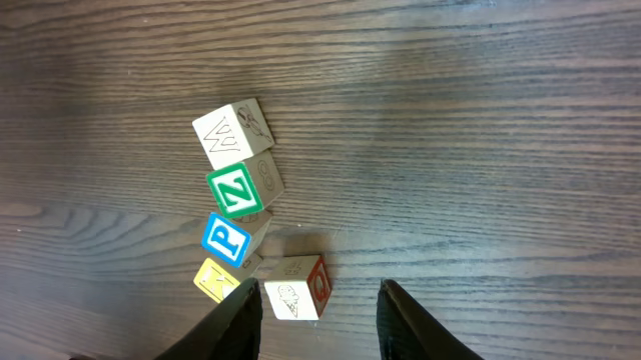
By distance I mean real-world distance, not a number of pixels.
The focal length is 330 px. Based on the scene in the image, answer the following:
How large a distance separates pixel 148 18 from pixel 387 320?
8.66 inches

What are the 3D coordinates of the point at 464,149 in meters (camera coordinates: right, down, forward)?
(0.076, -0.015, 0.167)

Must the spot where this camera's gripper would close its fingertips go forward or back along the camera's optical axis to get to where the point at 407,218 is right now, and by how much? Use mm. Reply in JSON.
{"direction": "forward", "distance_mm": 96}

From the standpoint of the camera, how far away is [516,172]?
0.534ft

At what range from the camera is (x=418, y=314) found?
0.071m

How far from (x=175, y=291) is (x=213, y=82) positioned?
189 mm

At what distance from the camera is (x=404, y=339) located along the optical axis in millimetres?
69

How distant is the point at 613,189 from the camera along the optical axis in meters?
0.152

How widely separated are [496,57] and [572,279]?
12.4 centimetres

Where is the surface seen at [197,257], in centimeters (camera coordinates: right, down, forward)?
(-9.6, 6.4, 26.1)

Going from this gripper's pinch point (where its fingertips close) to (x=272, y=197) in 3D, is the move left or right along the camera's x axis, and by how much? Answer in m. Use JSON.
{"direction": "left", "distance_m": 0.027}

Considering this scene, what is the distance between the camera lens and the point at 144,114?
0.751 ft

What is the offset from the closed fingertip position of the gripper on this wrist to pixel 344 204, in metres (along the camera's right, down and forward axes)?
(0.017, -0.019, 0.107)

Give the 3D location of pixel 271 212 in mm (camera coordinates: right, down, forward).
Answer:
(-31, 23, 222)

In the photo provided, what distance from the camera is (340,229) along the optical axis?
20.8 centimetres

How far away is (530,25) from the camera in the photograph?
0.141m

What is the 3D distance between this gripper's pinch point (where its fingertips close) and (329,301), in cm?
14.7

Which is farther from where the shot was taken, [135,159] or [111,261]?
[111,261]

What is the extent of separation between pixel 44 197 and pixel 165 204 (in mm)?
146

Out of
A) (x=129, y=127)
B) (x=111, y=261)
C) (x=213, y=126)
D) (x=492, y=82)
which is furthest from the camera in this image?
(x=111, y=261)

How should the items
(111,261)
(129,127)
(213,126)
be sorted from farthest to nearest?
1. (111,261)
2. (129,127)
3. (213,126)

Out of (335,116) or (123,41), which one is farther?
(123,41)

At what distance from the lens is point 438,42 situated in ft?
0.508

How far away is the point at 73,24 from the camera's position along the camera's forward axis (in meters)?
0.223

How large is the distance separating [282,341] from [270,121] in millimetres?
178

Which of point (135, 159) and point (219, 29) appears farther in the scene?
point (135, 159)

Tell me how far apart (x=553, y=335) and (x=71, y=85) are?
36.4 centimetres
